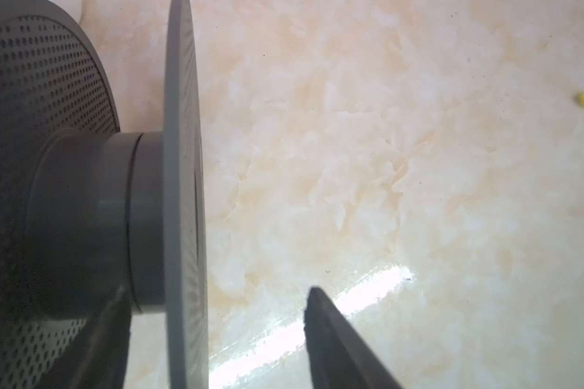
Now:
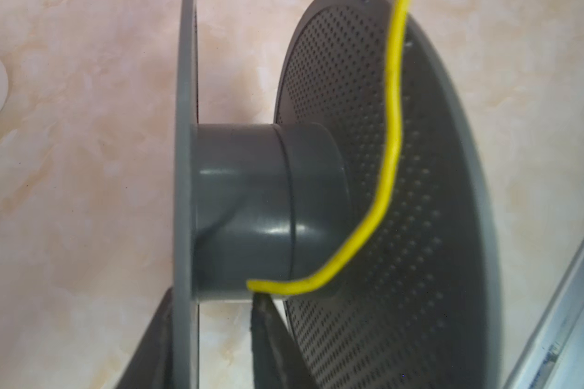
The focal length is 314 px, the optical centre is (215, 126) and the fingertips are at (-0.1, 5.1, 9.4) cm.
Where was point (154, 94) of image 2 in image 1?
[214, 75]
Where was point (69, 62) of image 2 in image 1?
[142, 13]
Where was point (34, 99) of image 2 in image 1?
[100, 39]
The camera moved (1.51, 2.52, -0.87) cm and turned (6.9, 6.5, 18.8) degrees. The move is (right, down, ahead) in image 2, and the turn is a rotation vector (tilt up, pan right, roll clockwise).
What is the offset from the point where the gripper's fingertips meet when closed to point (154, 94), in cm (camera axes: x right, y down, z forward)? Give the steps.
Same point in image 1: (214, 75)
Lens distortion: small
With the camera's turn undone = (214, 75) rotated by (-6.9, -6.5, -18.8) degrees = (169, 121)
Disparity in y = 121 - 94 = 27 px
Pixels from centre = 121 - 126 = -5 px
Depth = (focal length * move down - pixels from centre * move ahead) / disparity = (314 * 2.52 - (-5) * (-0.87)) / 27 = (791.28 - 4.35) / 27 = 786.93 / 27 = 29.1 cm
Right of the camera ~ -5.6 cm
Down from the camera ~ -2.8 cm
From the fingertips = (right, down, depth) - fingertips = (-5.6, -2.8, 29.1) - (-0.1, 5.1, 9.4) = (-5.5, -7.9, 19.7) cm
Between the fingers? no
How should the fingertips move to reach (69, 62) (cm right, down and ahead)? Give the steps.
Same point in image 1: (142, 13)
Lens distortion: small, but non-square pixels can throw off triangulation
Depth by eye ~ 29.2 cm
Right of the camera ~ -13.5 cm
Down from the camera ~ -5.6 cm
From the fingertips = (right, down, depth) - fingertips = (-13.5, -5.6, 29.2) - (-0.1, 5.1, 9.4) = (-13.4, -10.7, 19.8) cm
Between the fingers? no
